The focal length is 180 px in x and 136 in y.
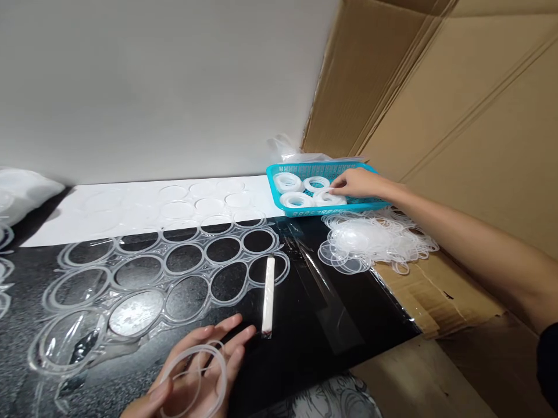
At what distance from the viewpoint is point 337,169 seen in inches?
19.41

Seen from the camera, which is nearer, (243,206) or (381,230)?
(381,230)

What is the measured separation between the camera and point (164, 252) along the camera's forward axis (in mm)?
316

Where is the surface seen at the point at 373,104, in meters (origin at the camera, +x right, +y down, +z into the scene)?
(0.210, -0.307, 0.378)

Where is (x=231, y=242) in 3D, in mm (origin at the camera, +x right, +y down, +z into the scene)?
(-85, 81, 337)

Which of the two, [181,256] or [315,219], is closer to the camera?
[181,256]

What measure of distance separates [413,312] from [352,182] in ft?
0.961

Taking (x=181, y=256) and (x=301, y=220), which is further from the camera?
(x=301, y=220)

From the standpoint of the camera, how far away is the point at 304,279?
29.8cm

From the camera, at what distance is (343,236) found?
348 millimetres

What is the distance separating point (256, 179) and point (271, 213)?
0.506 ft

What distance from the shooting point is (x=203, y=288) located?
0.913 ft

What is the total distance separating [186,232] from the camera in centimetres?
35.2

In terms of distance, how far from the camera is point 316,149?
1.552ft

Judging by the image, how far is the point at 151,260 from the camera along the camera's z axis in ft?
1.006

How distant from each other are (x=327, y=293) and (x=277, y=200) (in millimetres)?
225

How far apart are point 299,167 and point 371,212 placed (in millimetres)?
232

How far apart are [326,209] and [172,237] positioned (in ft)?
0.995

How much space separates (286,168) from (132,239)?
0.368m

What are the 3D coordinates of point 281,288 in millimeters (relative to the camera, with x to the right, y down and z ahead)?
(5, 162, 286)

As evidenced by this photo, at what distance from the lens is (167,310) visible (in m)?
0.255
